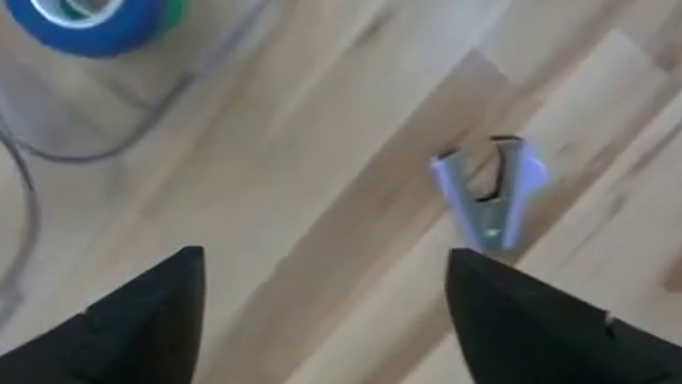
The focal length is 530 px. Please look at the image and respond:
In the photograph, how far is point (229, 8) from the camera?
0.245 metres

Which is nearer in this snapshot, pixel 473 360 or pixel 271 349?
pixel 473 360

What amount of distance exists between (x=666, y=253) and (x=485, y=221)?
0.308 ft

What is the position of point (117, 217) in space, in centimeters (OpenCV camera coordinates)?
(-11.3, 1.3, 25.4)

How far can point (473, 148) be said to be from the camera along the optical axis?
26.1 cm

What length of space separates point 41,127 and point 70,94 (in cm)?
2.2

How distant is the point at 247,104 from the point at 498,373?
0.626 ft

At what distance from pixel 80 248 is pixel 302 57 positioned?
14.8 centimetres

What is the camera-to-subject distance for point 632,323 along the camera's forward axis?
0.276 metres

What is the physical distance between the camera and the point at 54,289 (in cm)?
25.6

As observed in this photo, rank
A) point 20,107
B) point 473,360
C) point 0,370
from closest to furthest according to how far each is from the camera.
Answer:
point 0,370
point 473,360
point 20,107

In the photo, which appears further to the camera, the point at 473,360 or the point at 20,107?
the point at 20,107

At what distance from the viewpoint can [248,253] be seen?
26.0cm

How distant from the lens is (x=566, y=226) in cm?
26.9

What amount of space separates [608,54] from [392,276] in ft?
0.479

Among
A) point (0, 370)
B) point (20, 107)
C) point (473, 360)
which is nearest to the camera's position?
point (0, 370)

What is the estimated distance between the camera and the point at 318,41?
0.250 m

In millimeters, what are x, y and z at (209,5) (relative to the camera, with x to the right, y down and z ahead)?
(-63, -89, 244)

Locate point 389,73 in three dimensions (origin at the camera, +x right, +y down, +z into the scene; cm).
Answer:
(2.2, -5.7, 25.5)

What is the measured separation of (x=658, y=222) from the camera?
27.1 cm

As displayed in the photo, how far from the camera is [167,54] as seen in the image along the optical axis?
0.806ft

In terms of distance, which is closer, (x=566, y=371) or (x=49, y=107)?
(x=566, y=371)

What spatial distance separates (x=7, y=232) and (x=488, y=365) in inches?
9.91
